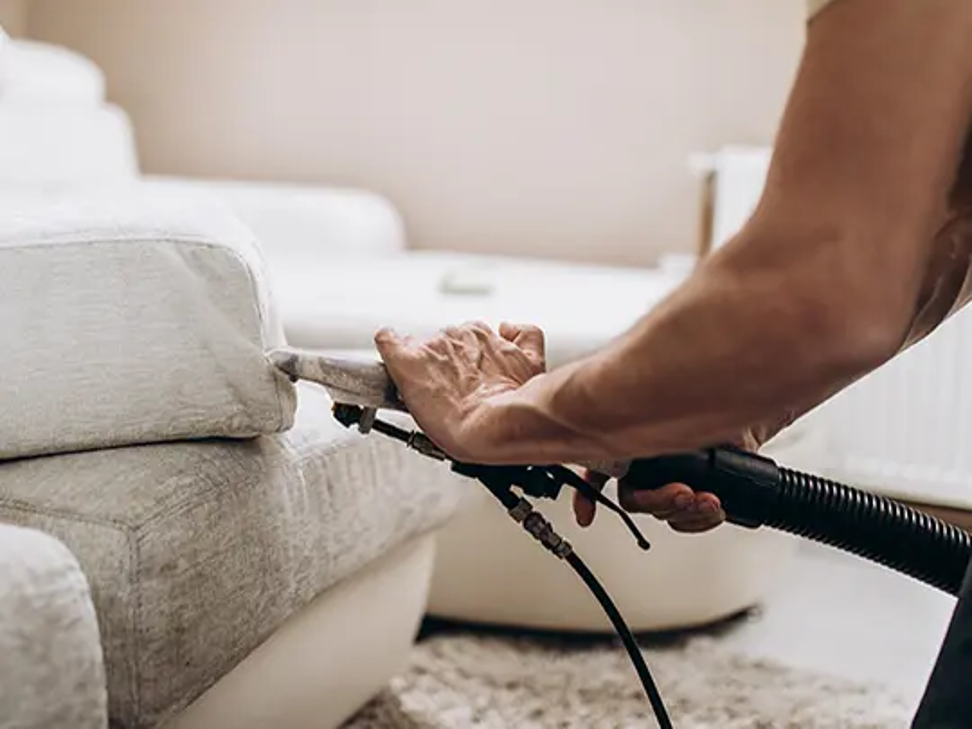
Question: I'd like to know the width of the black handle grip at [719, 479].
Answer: 0.05 meters

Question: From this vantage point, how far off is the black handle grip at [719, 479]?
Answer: 1.60 meters

